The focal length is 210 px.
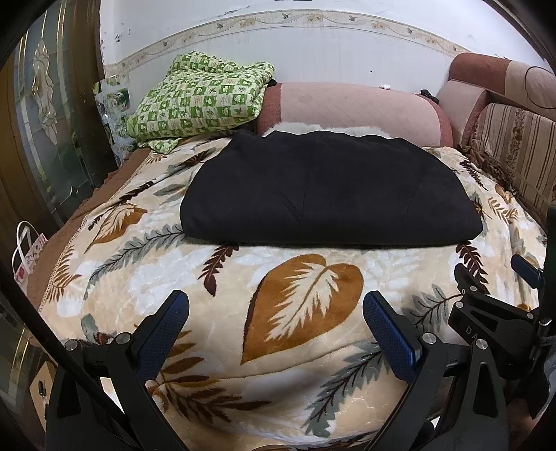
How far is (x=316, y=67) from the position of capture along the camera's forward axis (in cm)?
72.5

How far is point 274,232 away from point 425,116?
2.565 ft

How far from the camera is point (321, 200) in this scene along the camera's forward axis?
0.818ft

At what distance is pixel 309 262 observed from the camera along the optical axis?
0.263m

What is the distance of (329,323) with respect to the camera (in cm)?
19.4

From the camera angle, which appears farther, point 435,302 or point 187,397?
point 435,302

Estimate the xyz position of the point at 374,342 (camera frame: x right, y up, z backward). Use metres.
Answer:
(0.089, -0.102, -0.163)

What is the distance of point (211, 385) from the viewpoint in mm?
145

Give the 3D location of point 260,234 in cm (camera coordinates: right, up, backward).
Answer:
(-2.1, -0.4, -26.8)

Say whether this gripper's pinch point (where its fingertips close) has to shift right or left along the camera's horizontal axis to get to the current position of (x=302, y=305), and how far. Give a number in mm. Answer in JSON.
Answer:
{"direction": "right", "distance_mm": 27}

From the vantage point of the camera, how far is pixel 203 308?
211mm

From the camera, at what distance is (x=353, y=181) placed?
258mm

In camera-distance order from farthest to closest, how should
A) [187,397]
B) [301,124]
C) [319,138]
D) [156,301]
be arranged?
[301,124]
[319,138]
[156,301]
[187,397]

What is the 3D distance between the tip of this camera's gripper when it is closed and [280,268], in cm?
12.5

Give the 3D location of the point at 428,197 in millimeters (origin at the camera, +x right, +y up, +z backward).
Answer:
(215, 49, -245)

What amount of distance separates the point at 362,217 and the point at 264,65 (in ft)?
2.640

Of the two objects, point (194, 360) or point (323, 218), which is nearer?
point (194, 360)

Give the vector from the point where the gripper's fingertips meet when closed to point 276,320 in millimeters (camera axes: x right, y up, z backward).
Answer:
(-1, -54, -71)

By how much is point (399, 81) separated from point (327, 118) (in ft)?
1.769

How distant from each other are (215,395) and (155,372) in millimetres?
117

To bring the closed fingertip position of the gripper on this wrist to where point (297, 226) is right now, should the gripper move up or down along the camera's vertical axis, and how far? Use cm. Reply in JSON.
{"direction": "up", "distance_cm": 4.2}

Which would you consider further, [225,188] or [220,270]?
[225,188]

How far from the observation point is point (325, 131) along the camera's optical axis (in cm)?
36.4

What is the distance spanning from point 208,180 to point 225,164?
0.039 m

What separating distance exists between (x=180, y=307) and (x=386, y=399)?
18.9 centimetres

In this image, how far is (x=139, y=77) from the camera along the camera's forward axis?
2.270 feet

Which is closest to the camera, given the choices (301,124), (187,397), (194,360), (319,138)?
(187,397)
